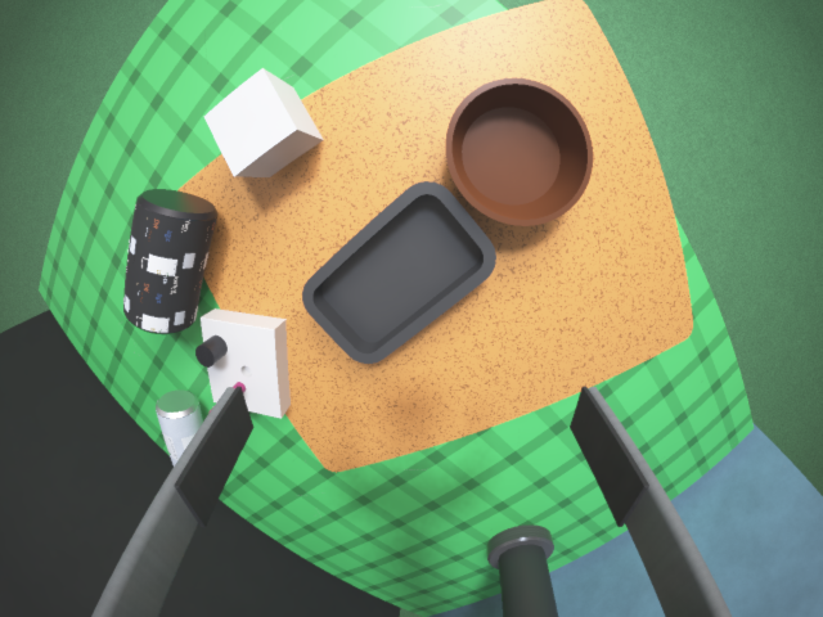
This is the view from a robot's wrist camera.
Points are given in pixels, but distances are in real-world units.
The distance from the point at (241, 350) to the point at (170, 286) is 8.6 cm.
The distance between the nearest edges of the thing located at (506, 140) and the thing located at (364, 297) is 0.6 cm.
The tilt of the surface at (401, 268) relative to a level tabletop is 0°.
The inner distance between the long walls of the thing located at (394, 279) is 6.7 cm.
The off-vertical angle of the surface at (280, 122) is 90°.
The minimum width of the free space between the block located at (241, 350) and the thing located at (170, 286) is 0.6 cm.
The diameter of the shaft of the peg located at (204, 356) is 2.1 cm.
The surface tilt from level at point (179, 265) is 57°.
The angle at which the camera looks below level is 71°.
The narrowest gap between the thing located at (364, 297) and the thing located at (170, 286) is 9.3 cm.
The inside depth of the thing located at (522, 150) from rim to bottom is 3.4 cm.
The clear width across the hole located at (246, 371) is 1.2 cm.
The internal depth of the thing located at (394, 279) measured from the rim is 2.1 cm.
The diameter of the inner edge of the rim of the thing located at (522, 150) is 9.2 cm.
